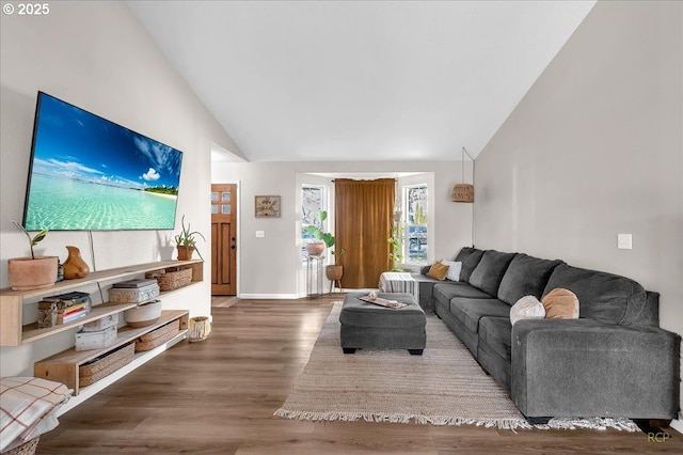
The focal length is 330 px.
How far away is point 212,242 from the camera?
5.92 m

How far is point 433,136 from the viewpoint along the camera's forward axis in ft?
16.3

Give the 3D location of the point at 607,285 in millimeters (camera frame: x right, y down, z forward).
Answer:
(1962, 429, 2449)

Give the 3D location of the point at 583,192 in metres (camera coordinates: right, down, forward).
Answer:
(2.22, -0.32, 3.06)

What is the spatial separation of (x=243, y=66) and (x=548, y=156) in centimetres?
344

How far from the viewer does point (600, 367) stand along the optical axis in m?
2.11

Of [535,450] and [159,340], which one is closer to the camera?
[535,450]

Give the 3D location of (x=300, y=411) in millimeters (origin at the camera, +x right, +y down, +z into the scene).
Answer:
(-282, 1265, 2283)

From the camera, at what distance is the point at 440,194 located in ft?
18.7

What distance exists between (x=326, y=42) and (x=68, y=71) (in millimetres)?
2140

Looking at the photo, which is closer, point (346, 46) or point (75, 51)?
point (75, 51)

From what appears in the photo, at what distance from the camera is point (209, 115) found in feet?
14.2

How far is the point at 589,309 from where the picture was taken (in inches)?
97.0

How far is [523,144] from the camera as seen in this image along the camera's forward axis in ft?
13.5

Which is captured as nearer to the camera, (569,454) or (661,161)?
(569,454)

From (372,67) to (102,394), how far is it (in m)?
3.86

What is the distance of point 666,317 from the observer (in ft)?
7.28

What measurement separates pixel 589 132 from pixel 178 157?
155 inches

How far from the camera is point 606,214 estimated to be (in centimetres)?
276

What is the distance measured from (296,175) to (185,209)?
2.40 m

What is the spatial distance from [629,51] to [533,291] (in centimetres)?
210

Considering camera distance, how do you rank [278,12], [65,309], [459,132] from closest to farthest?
1. [65,309]
2. [278,12]
3. [459,132]

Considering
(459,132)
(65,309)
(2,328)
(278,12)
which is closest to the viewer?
(2,328)
